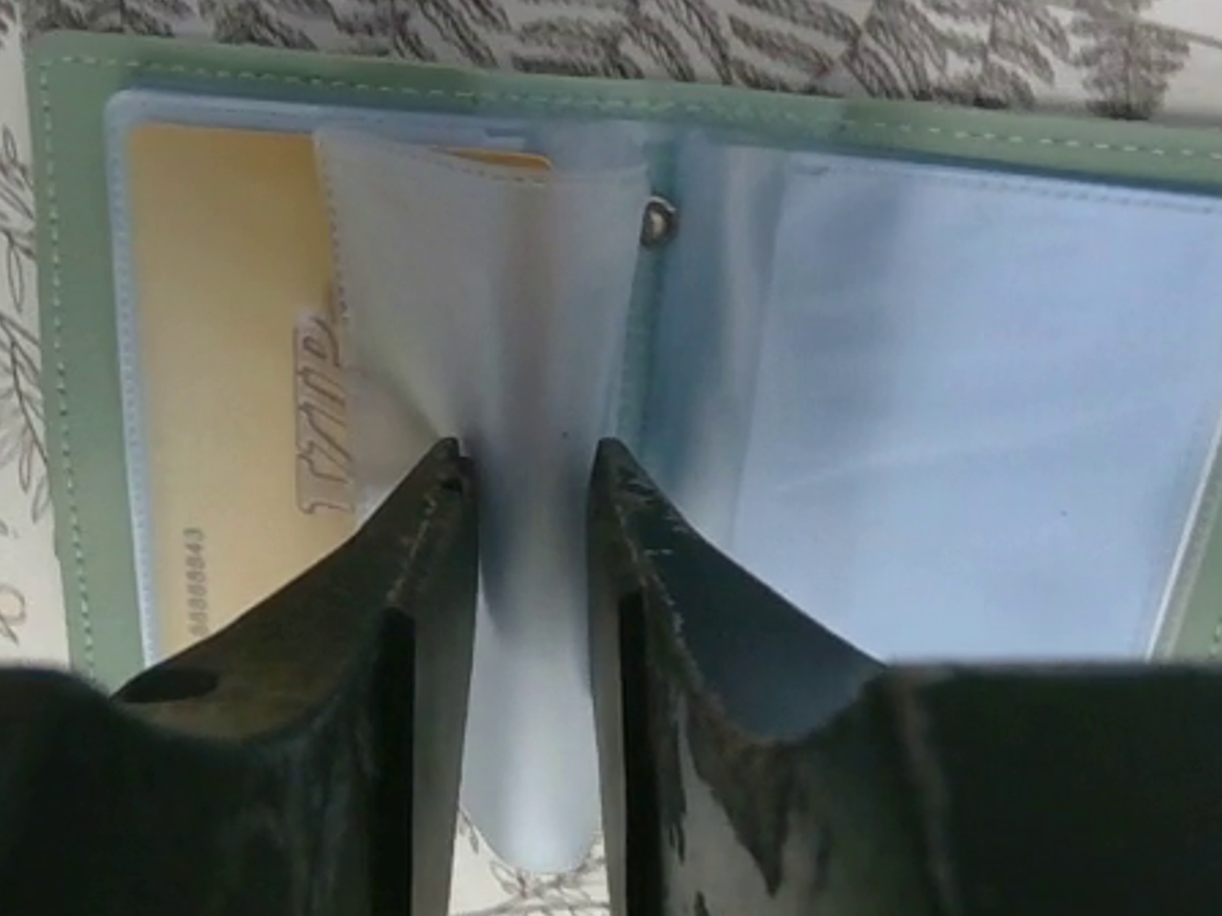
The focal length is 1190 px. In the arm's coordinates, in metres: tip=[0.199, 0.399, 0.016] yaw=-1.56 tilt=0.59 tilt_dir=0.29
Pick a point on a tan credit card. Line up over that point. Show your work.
Tan credit card: pixel (220, 337)
Going straight down, the gripper lands at: (529, 467)
Gap right in the image ~ -0.041 m
Gap up in the image ~ 0.014 m
Image right, in the arm's axes = (cos(yaw), sin(yaw)) = (cos(-1.56), sin(-1.56)) = (0.011, -1.000)
Image up, in the arm's axes = (-sin(yaw), cos(yaw)) = (1.000, 0.011)
Move = gap right * image right + gap up * image up = -0.041 * (0.011, -1.000) + 0.014 * (1.000, 0.011) = (0.014, 0.041) m
Target = tip + move = (0.199, 0.399) + (0.014, 0.041) = (0.213, 0.440) m
Length of the move = sqrt(0.014**2 + 0.041**2) = 0.043 m
Lined up before moving (within 0.02 m)? 0.043 >= 0.02, so no
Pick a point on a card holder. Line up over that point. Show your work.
Card holder: pixel (1007, 337)
Going straight down, the gripper lands at: (529, 467)
Gap right in the image ~ 0.056 m
Gap up in the image ~ 0.018 m
Image right, in the arm's axes = (cos(yaw), sin(yaw)) = (cos(-1.56), sin(-1.56)) = (0.011, -1.000)
Image up, in the arm's axes = (-sin(yaw), cos(yaw)) = (1.000, 0.011)
Move = gap right * image right + gap up * image up = 0.056 * (0.011, -1.000) + 0.018 * (1.000, 0.011) = (0.019, -0.056) m
Target = tip + move = (0.199, 0.399) + (0.019, -0.056) = (0.218, 0.343) m
Length of the move = sqrt(0.019**2 + (-0.056)**2) = 0.059 m
Lined up before moving (within 0.02 m)? 0.059 >= 0.02, so no
